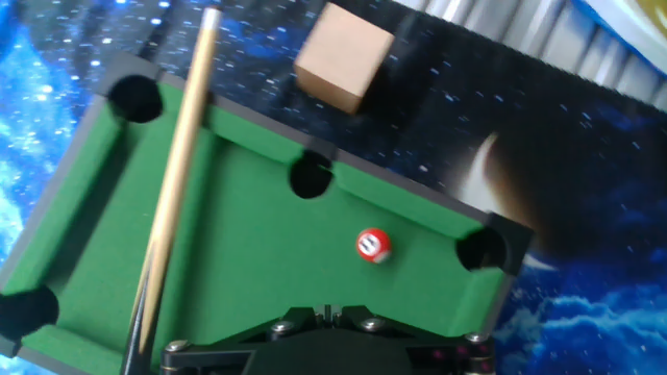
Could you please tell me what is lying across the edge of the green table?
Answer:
A wooden cue stick
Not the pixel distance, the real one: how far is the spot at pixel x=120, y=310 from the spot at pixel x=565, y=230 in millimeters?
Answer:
roughly 376 mm
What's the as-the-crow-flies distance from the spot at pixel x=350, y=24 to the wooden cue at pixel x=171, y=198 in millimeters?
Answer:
roughly 191 mm
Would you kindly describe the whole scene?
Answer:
A small pool table with a green surface and dark pockets sits on a space-themed covering showing stars and clouds. A wooden cue lies across one part of the table, and a red and white ball rests on the playing surface. A plain light brown block sits beside the table, and a black gripper is visible at the bottom of the view.
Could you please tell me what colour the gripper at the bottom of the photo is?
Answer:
Mostly black
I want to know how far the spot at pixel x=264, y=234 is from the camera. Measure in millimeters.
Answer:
roughly 358 mm
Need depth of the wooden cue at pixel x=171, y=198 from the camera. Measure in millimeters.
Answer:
roughly 332 mm
